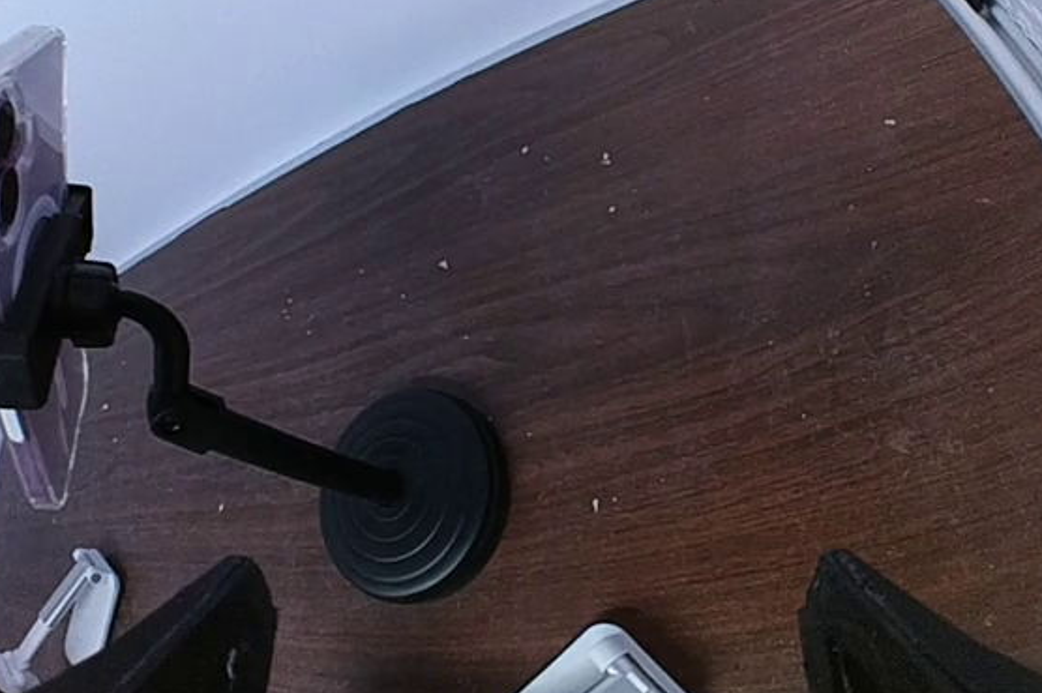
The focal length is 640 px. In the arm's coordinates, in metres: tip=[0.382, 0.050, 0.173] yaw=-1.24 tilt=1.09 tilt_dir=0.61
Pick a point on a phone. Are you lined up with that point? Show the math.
Phone: pixel (2, 113)
Where the gripper would land if lowered straight down: (737, 614)
Offset right in the image ≈ -0.093 m
Offset up in the image ≈ 0.087 m
Image right, in the arm's axes = (cos(yaw), sin(yaw)) = (cos(-1.24), sin(-1.24)) = (0.325, -0.946)
Image up, in the arm's axes = (-sin(yaw), cos(yaw)) = (0.946, 0.325)
Move = offset right * image right + offset up * image up = -0.093 * (0.325, -0.946) + 0.087 * (0.946, 0.325) = (0.052, 0.116) m
Target = tip + move = (0.382, 0.050) + (0.052, 0.116) = (0.434, 0.166) m
Distance to move = sqrt(0.052^2 + 0.116^2) = 0.127 m
Lined up (within 0.02 m)? 0.127 >= 0.02, so no
